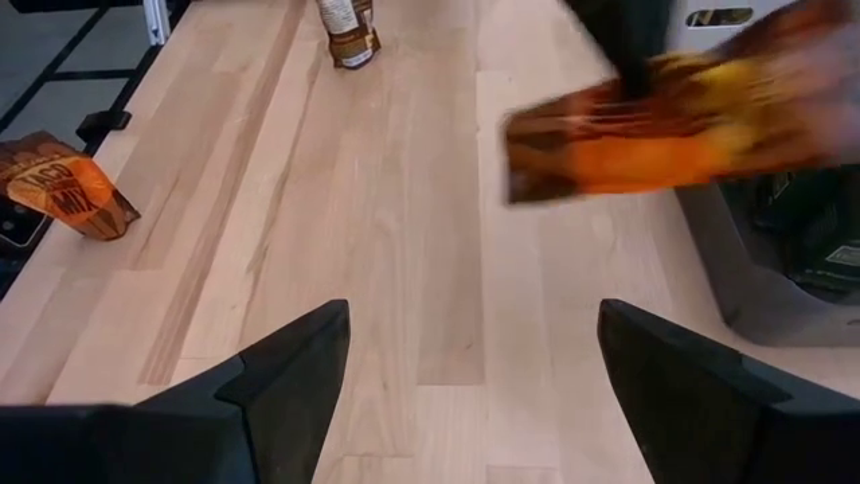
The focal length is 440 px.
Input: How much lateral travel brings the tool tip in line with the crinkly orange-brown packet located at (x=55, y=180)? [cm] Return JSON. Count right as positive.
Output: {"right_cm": -31.6}
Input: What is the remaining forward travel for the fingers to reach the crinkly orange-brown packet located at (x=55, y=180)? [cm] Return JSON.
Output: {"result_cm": 24.8}
